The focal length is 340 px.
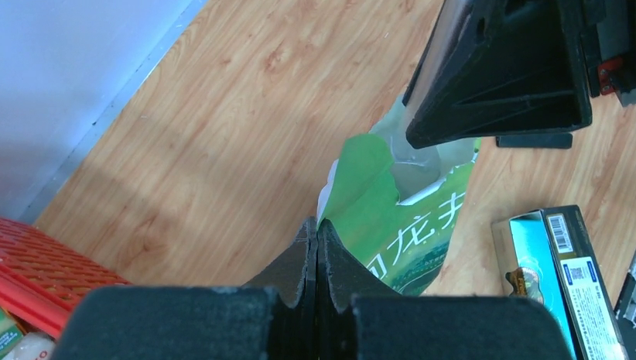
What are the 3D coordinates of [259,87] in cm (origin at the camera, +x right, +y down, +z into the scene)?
(-8.6, -13.5, 49.3)

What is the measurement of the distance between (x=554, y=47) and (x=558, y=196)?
40.1cm

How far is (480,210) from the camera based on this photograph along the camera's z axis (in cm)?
44.0

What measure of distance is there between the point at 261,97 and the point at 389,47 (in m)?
0.21

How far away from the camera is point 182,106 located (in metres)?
0.49

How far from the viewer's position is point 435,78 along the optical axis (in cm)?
15.9

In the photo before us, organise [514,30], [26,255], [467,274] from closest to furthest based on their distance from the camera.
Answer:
[514,30], [26,255], [467,274]

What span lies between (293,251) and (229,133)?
15.81 inches

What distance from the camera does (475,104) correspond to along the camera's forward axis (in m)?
0.15

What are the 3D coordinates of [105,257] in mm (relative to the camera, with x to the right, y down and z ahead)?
(-279, 102, 436)

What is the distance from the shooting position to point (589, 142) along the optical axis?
0.46 meters

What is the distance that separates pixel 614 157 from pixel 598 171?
3.3 centimetres

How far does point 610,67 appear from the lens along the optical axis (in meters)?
0.12

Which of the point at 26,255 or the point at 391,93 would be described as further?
the point at 391,93

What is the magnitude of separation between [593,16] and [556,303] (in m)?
0.37

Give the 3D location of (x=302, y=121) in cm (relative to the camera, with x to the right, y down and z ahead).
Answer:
(-2.2, -8.4, 47.8)

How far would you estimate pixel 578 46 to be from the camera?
0.354 ft

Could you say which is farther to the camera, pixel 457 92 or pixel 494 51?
pixel 457 92

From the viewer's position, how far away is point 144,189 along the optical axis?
1.505 feet

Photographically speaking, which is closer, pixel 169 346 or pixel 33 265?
pixel 169 346

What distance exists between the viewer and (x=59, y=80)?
425 mm

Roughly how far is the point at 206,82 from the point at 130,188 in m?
0.19

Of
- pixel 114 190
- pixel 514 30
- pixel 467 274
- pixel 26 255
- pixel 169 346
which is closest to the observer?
pixel 169 346
